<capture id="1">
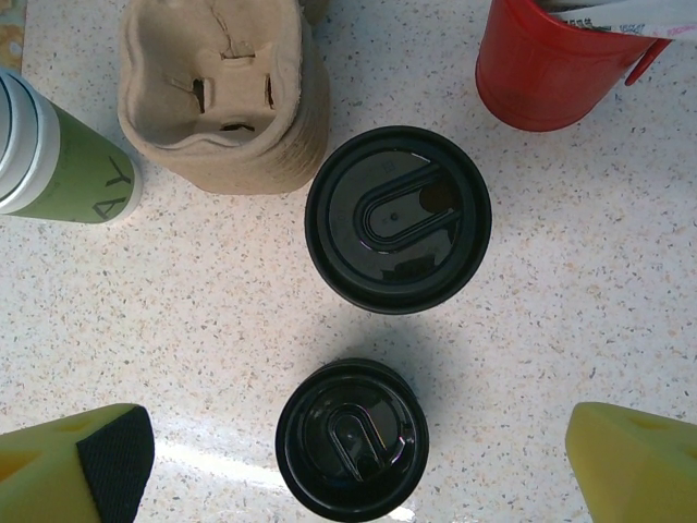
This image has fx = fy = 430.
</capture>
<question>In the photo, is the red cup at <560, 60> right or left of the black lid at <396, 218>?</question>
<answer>right</answer>
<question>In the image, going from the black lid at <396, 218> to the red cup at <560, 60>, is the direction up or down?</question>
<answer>up</answer>
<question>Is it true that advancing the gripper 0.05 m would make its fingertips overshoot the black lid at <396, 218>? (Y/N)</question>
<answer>N</answer>
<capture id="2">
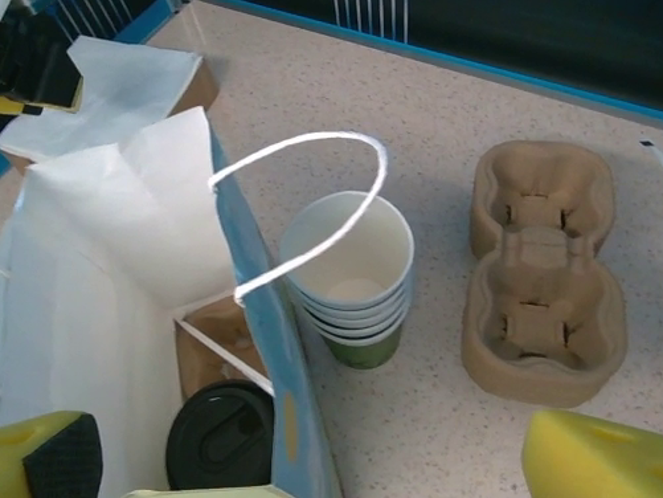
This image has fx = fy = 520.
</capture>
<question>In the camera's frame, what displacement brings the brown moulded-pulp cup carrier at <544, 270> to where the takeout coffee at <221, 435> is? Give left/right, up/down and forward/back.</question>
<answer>left: 0.235 m, down: 0.100 m and back: 0.066 m</answer>
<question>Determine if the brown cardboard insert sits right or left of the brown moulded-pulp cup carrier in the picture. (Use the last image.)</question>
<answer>left</answer>
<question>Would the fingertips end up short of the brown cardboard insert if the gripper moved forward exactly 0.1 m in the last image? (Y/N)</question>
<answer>Y</answer>
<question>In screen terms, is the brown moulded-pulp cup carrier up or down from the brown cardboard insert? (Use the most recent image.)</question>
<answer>up</answer>
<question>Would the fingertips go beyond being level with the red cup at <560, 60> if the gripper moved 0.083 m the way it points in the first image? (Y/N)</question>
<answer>N</answer>
